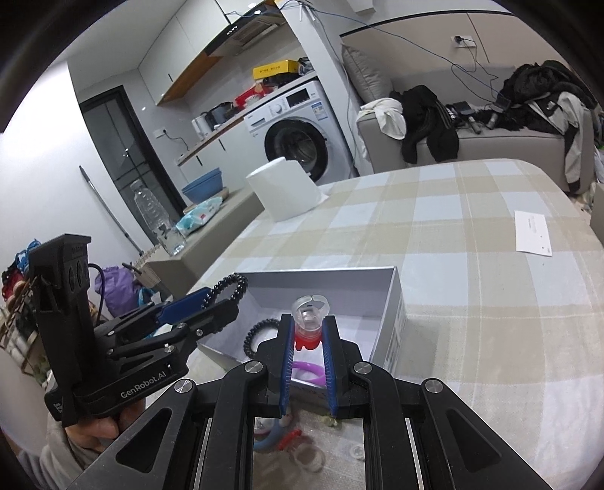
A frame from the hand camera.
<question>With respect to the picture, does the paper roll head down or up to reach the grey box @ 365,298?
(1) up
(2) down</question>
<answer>2</answer>
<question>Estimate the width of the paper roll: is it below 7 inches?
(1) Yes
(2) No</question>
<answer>1</answer>
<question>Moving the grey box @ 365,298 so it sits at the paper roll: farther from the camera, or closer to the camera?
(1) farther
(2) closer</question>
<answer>1</answer>
